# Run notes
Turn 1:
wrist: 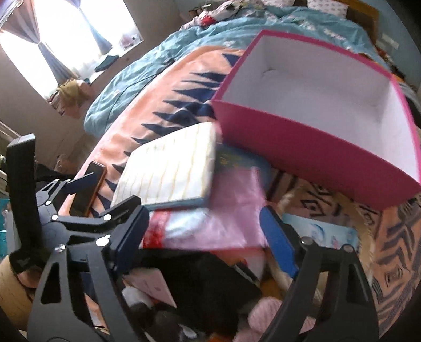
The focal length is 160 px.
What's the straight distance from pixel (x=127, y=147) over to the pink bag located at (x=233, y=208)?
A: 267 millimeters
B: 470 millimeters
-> A: 267 millimeters
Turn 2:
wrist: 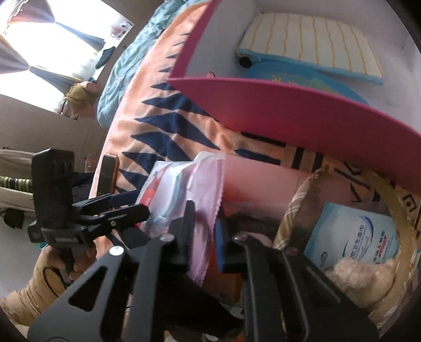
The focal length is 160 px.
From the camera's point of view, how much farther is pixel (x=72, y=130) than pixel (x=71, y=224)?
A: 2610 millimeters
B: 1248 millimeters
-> B: 1248 millimeters
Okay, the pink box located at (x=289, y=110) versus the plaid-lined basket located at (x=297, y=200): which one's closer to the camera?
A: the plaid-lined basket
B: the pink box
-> B: the pink box
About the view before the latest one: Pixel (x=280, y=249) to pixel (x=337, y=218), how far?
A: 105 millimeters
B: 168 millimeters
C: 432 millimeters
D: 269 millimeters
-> B: 168 millimeters
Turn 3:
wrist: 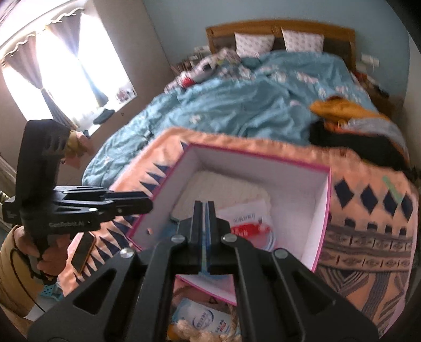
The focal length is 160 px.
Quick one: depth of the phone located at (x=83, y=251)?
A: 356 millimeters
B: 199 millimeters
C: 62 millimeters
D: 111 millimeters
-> A: 356 millimeters
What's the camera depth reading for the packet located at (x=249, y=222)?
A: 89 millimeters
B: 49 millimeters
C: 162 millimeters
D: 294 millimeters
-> D: 294 millimeters
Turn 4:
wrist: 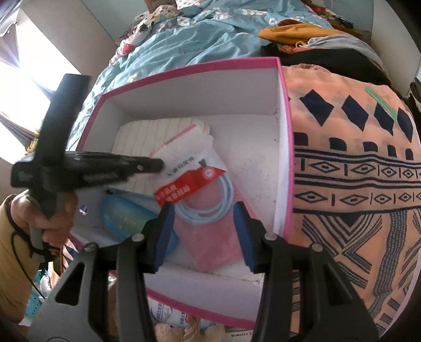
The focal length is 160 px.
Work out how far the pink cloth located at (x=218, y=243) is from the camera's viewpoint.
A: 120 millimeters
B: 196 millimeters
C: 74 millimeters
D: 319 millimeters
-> B: 196 millimeters
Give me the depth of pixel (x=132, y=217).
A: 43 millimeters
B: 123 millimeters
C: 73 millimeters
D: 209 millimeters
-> D: 209 millimeters
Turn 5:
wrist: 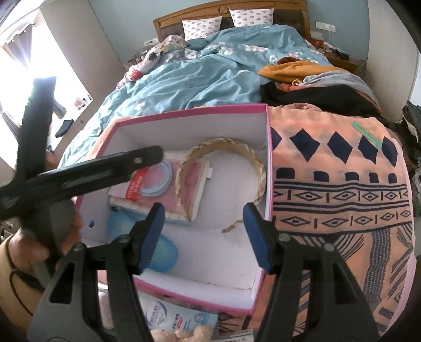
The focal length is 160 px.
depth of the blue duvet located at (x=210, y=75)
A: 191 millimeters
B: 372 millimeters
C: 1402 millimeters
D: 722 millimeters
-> D: 722 millimeters
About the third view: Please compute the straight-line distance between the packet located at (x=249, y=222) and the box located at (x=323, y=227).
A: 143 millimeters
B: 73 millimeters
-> A: 143 millimeters
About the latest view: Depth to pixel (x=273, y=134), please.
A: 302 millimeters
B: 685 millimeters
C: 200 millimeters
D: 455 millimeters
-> A: 302 millimeters
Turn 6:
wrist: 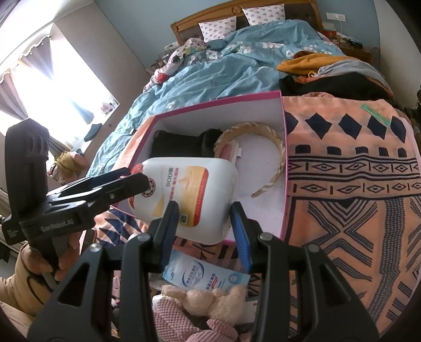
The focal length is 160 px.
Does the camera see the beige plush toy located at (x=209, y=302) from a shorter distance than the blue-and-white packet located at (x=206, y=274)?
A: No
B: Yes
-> B: Yes
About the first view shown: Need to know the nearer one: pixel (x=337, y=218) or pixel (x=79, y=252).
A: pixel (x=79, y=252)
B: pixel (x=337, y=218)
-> A: pixel (x=79, y=252)
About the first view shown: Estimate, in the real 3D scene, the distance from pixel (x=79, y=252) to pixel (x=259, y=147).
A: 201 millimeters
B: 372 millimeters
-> A: 201 millimeters
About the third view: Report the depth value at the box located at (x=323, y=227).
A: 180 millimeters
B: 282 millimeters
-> A: 180 millimeters
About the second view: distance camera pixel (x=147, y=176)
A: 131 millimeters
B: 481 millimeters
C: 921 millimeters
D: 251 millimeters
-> D: 251 millimeters
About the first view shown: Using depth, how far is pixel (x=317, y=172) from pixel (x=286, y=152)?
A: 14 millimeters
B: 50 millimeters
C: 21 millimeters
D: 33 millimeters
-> B: 50 millimeters
